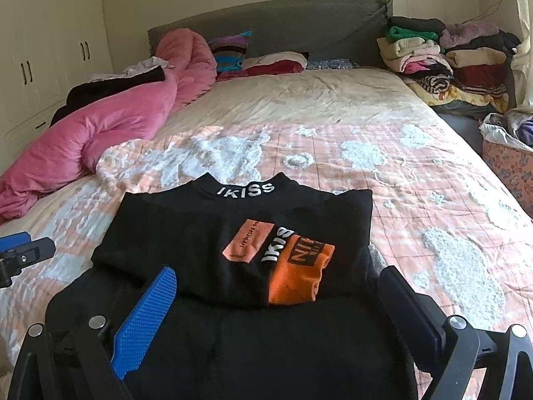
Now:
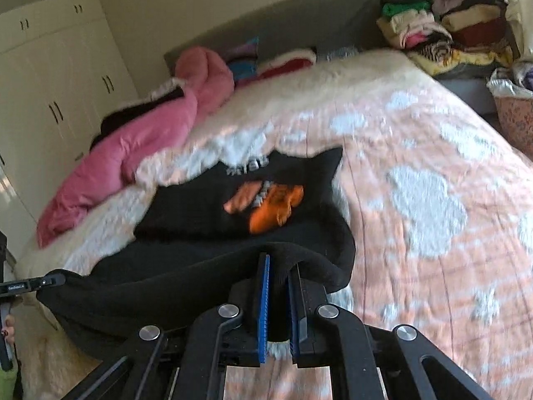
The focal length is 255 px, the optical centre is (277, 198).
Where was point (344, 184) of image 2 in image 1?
[379, 243]
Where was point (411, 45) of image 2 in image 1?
[411, 71]
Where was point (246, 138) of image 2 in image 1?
[237, 147]
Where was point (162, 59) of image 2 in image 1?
[146, 35]
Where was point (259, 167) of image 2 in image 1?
[261, 192]
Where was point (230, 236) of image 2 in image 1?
[238, 304]
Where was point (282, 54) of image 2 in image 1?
[273, 53]
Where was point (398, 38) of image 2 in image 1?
[398, 62]
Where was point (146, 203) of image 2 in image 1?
[108, 212]
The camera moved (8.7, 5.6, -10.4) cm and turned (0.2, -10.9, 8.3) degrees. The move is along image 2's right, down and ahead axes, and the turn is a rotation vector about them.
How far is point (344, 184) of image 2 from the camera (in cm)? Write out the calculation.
In image 1: (379, 243)
Lens distortion: too large to triangulate
Depth ≈ 37.1 cm
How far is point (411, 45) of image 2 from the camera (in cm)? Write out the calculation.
In image 1: (411, 71)
Lens distortion: too large to triangulate
Depth ≈ 119.7 cm
